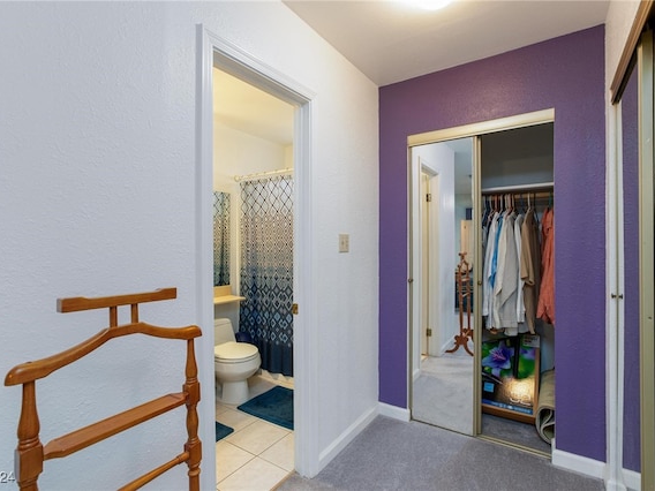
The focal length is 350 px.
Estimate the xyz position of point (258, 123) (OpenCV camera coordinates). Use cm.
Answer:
(-67, -117, 334)

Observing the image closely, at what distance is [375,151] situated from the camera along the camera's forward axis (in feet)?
8.45

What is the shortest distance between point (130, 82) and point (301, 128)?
97 centimetres

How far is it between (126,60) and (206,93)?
293 millimetres

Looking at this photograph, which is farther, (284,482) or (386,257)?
(386,257)

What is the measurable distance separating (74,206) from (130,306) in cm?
33

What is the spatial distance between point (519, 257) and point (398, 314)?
2.90 ft

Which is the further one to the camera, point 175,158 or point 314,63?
point 314,63

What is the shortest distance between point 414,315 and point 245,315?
1670mm

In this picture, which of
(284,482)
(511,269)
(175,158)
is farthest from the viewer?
(511,269)

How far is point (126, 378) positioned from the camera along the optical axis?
1.10m

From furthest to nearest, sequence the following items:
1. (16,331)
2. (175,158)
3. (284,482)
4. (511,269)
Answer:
1. (511,269)
2. (284,482)
3. (175,158)
4. (16,331)

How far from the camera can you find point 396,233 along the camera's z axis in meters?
2.56

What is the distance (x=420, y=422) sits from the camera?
2.48 m

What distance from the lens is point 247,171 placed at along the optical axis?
11.9 ft

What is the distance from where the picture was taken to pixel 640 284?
1312mm

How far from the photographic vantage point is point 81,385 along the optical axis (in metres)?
0.99

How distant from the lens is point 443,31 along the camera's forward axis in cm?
192

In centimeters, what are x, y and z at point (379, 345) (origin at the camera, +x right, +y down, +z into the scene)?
(39, 75, 263)

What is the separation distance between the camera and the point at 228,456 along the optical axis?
207 centimetres

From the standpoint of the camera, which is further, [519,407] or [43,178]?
[519,407]

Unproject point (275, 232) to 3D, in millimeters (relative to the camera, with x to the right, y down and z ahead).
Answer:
(-484, -122, 3177)

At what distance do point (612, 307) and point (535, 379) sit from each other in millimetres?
864
